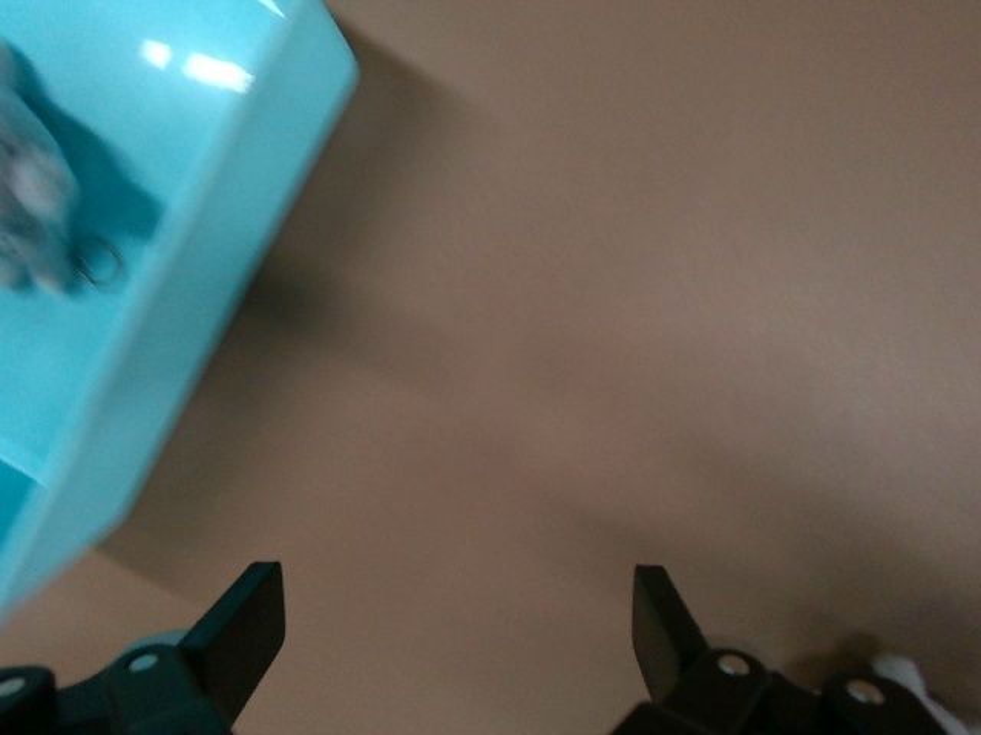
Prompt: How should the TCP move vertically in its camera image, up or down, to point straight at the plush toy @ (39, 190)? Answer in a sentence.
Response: Move up in the image.

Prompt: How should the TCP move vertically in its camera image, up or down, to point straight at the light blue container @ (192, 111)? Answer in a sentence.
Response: Move up in the image.

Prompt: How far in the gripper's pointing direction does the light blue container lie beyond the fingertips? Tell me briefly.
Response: 14.7 cm.

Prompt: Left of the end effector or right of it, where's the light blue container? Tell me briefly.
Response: Left, no doubt.

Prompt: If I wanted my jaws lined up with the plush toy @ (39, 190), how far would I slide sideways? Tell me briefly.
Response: Should be 19.7 cm left.

